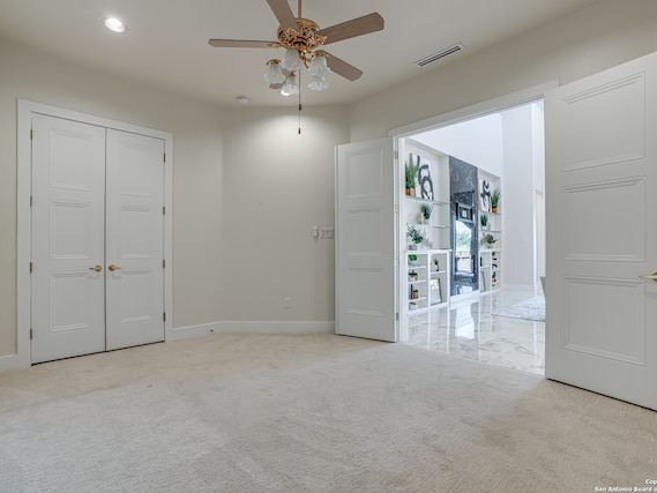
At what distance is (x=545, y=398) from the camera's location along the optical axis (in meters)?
2.60

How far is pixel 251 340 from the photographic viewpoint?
4.31m

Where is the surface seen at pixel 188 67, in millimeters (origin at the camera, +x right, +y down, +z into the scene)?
(-1459, -1867, 3710)

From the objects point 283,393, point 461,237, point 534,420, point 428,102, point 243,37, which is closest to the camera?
point 534,420

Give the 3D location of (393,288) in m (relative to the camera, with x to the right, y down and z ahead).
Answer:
(0.76, 0.49, 4.19)

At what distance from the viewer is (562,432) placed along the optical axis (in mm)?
2110

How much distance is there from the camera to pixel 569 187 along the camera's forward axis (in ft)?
9.29

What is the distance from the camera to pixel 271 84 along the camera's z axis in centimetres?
284

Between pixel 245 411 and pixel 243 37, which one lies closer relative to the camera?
pixel 245 411

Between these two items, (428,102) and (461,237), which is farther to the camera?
(461,237)

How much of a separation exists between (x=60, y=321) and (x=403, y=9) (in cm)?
426

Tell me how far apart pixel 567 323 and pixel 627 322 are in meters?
0.39

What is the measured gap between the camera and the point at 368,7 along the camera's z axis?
9.27 ft

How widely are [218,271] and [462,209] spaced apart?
5251mm

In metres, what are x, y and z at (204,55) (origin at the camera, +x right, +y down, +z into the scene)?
(-1.21, -1.87, 3.49)

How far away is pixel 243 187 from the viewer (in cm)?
478

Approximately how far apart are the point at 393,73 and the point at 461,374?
313 centimetres

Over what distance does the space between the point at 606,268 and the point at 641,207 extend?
47 centimetres

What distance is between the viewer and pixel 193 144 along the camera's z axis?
4.55 meters

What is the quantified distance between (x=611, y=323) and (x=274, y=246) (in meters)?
3.56

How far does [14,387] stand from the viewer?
280 centimetres

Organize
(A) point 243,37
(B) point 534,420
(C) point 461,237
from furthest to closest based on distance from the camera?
(C) point 461,237 → (A) point 243,37 → (B) point 534,420

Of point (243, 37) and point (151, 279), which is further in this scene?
point (151, 279)
